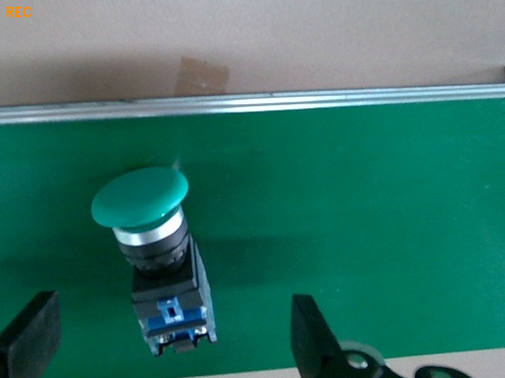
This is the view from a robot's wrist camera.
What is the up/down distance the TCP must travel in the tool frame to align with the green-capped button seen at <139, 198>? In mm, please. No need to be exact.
up 45 mm
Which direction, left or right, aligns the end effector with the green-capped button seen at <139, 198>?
left
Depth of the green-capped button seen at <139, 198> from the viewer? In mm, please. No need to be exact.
158 mm
